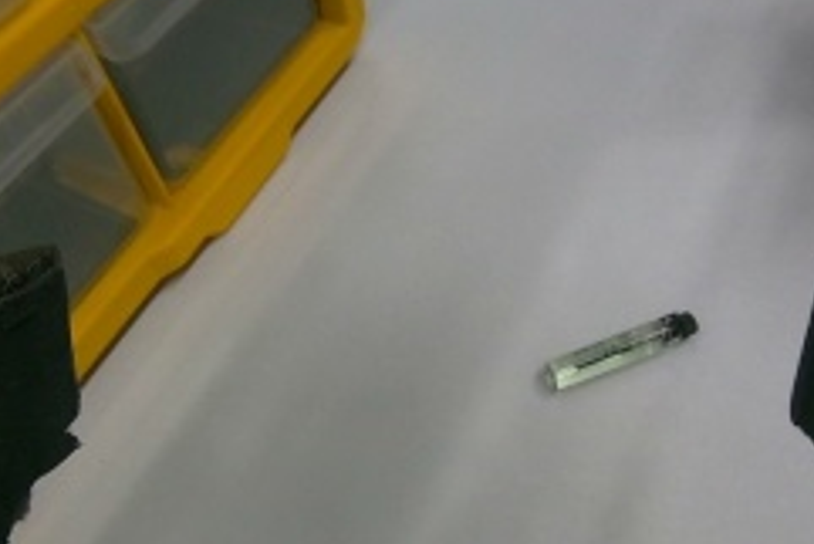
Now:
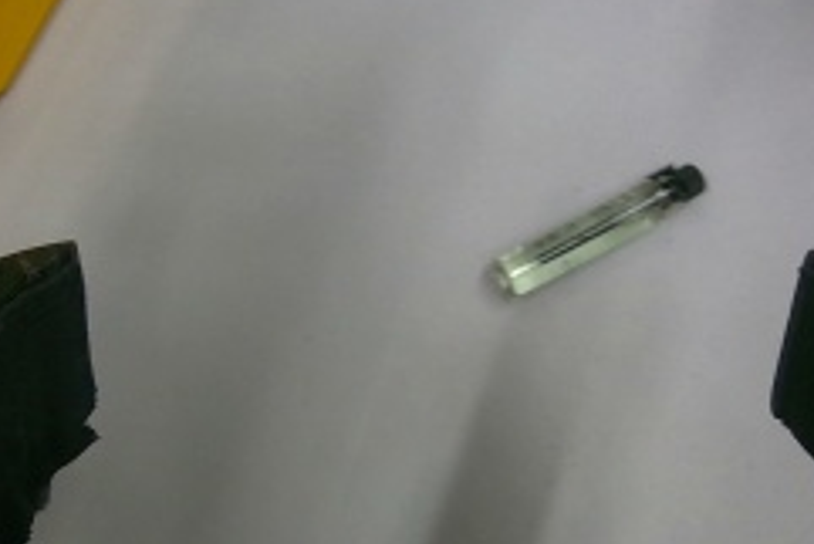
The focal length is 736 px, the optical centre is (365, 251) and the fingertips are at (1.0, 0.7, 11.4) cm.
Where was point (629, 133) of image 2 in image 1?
[649, 290]
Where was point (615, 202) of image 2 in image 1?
[632, 331]
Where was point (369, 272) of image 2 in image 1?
[457, 366]
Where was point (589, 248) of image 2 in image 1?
[613, 360]
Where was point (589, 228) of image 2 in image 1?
[613, 346]
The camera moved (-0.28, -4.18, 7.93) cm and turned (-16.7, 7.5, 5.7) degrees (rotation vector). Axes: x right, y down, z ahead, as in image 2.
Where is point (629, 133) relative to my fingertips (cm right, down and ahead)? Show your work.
Same point in image 1: (649, 290)
Lens distortion: small
With the camera's turn undone = (649, 290) rotated by (16.7, -7.5, -5.7) degrees = (542, 51)
Shift in x = 542 - 629 = -87 px
Pixels from centre = 542 - 365 = 177 px
Depth = (focal length * move right - pixels from centre * move ahead) / shift = (736 * (-0.28) - 177 * 7.93) / (-87) = (-206.08 - 1403.61) / (-87) = -1609.69 / (-87) = 18.5 cm
Right of the camera = (x - centre x) * depth / focal length = (629 - 365) * 18.5 / 736 = 6.6 cm
Down from the camera = (y - centre y) * depth / focal length = (133 - 251) * 18.5 / 736 = -3.0 cm
From the fingertips = (right, down, depth) - fingertips = (6.6, -3.0, 18.5) - (1.0, 0.7, 11.4) = (5.6, -3.7, 7.1) cm
Would closing now pinch that exact spot? no
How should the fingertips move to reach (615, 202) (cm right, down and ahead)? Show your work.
Same point in image 1: (632, 331)
Lens distortion: small
With the camera's turn undone = (632, 331) rotated by (16.7, -7.5, -5.7) degrees = (526, 94)
Shift in y = 94 - 202 = -108 px
Pixels from centre = 94 - 251 = -157 px
Depth = (focal length * move down - pixels from centre * move ahead) / shift = (736 * (-4.18) - (-157) * 7.93) / (-108) = (-3076.48 - (-1245.01)) / (-108) = -1831.47 / (-108) = 17.0 cm
Right of the camera = (x - centre x) * depth / focal length = (615 - 365) * 17.0 / 736 = 5.8 cm
Down from the camera = (y - centre y) * depth / focal length = (202 - 251) * 17.0 / 736 = -1.1 cm
From the fingertips = (right, down, depth) - fingertips = (5.8, -1.1, 17.0) - (1.0, 0.7, 11.4) = (4.8, -1.8, 5.6) cm
Would closing now pinch that exact spot? no
